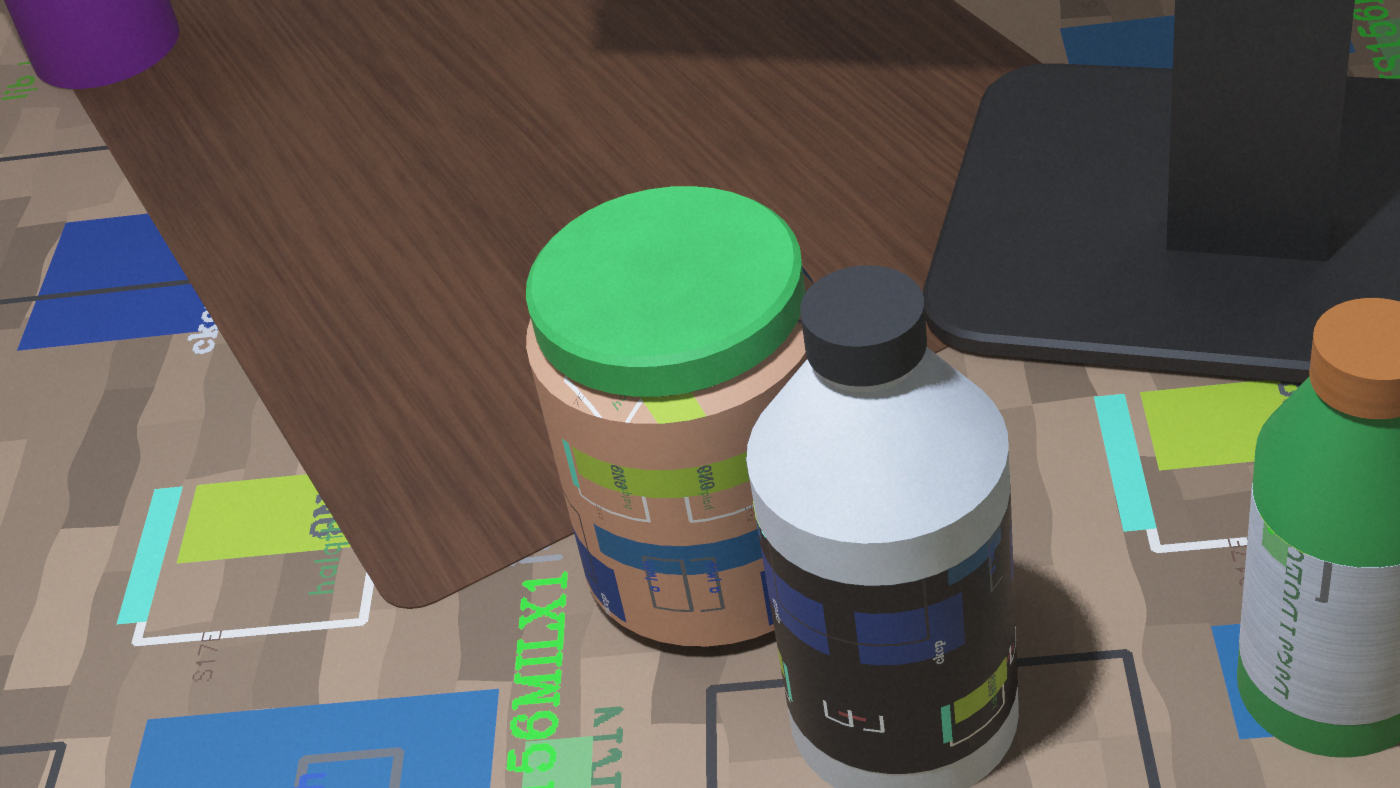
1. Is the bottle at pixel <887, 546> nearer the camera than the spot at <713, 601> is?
Yes.
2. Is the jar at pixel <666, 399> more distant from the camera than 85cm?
No.
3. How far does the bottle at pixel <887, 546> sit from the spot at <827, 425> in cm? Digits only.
3.3
